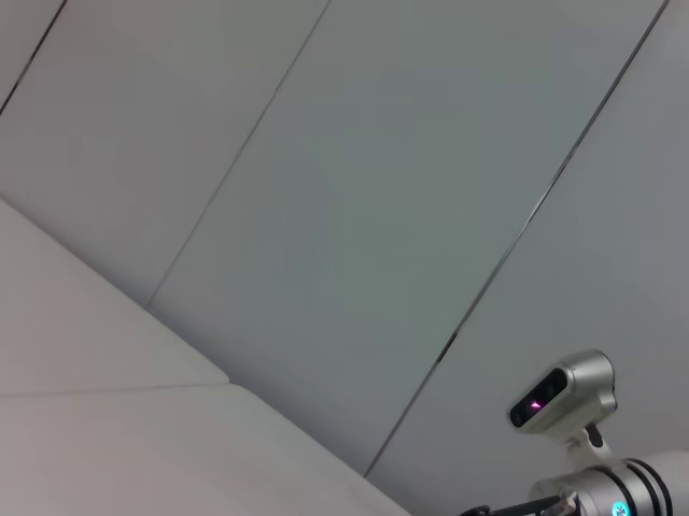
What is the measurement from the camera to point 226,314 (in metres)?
0.92

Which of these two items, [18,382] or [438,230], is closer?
[18,382]

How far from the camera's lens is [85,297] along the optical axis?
32.79 inches

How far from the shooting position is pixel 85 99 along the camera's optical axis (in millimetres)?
1028

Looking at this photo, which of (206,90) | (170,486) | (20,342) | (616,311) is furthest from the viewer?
(206,90)

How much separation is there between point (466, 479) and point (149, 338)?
1.397ft

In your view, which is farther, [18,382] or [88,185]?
[88,185]

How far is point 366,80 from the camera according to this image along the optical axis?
0.89m

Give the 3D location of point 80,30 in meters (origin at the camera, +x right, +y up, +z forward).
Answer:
(-0.404, 0.366, 1.042)

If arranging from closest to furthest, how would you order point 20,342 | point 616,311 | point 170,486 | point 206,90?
1. point 170,486
2. point 20,342
3. point 616,311
4. point 206,90

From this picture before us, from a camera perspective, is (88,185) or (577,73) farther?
(88,185)

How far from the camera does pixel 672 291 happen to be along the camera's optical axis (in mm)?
745

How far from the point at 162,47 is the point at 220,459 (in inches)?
25.85

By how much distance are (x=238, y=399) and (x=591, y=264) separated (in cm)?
44.8

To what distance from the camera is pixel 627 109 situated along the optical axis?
78.0 centimetres

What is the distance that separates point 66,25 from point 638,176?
2.865ft

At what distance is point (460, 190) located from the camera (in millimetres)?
832

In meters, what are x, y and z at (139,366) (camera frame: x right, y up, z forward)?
(-0.214, -0.112, 0.714)

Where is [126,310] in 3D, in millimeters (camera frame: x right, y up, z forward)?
(-280, -63, 874)

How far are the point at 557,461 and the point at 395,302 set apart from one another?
0.27 metres

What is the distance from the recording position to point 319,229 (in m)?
0.89

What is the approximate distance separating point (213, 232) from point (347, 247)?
20.3cm

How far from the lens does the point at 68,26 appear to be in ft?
3.44
